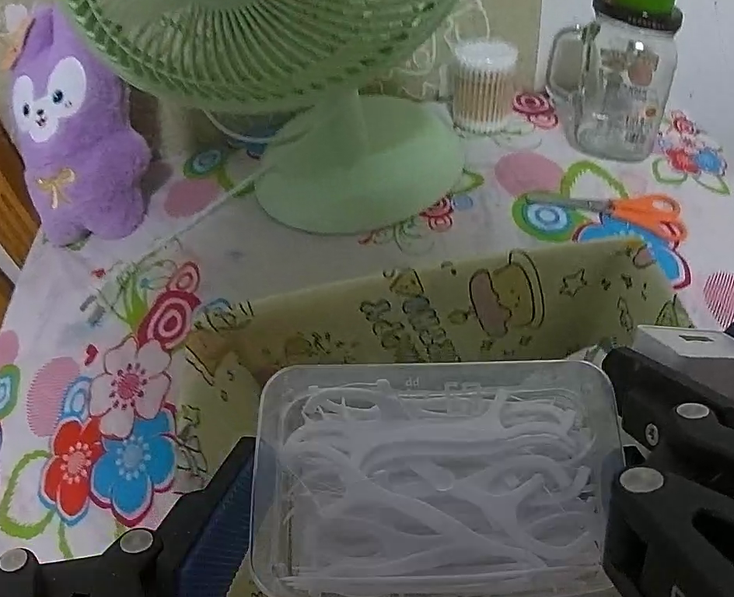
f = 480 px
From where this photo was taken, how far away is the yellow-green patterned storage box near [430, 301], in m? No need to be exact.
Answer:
0.20 metres.
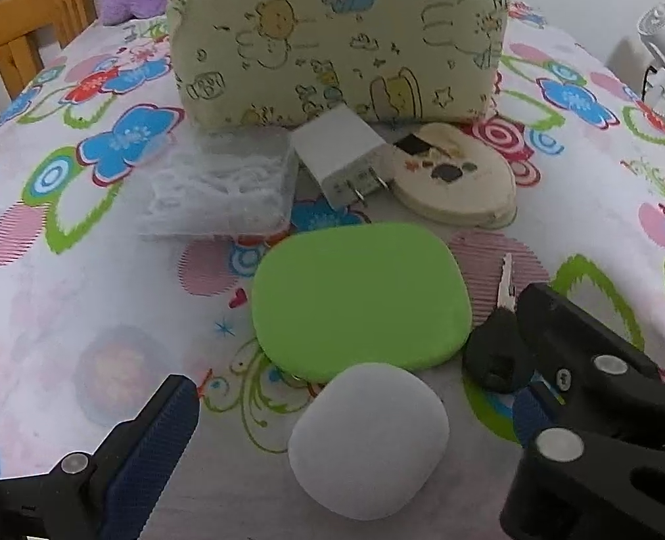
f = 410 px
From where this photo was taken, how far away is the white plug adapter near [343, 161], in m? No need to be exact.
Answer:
0.19 metres.
